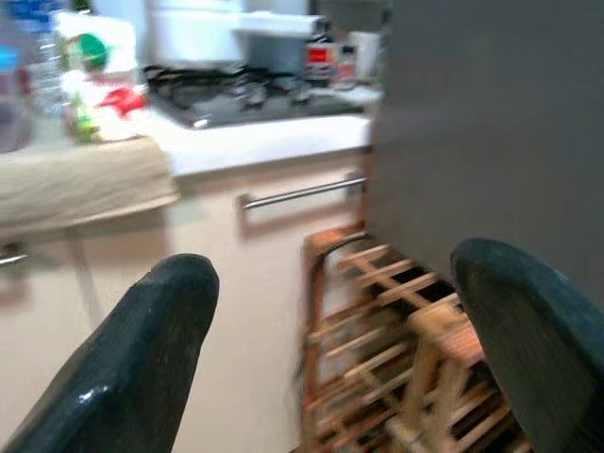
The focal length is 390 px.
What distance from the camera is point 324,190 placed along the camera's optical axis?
1.787 ft

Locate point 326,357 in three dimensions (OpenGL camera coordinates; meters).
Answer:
(0.039, -0.229, -0.687)

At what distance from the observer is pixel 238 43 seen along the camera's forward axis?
731mm

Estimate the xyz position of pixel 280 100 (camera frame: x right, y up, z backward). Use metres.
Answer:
(-0.034, 0.187, -0.567)

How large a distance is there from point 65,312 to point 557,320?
46.9 cm

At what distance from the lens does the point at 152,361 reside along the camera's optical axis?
0.212 ft

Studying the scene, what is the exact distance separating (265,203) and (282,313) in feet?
0.694

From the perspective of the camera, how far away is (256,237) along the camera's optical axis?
0.526m

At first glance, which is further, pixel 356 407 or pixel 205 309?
pixel 356 407

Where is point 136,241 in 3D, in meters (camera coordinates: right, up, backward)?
(-0.185, -0.015, -0.427)

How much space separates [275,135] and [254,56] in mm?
420

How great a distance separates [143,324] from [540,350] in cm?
6.9

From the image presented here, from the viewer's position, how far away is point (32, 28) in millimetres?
442

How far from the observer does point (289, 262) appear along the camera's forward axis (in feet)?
1.914

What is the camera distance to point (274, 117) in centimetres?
51.4

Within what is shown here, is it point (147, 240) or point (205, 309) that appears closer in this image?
point (205, 309)

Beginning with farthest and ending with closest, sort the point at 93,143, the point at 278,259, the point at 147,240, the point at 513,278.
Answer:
the point at 278,259
the point at 147,240
the point at 93,143
the point at 513,278

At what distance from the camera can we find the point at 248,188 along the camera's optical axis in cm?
48.7

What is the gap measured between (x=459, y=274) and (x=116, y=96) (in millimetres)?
383

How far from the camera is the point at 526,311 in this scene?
0.234ft

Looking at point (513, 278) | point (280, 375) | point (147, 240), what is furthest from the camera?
point (280, 375)

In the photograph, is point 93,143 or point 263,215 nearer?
point 93,143

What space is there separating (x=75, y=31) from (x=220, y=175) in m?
0.192
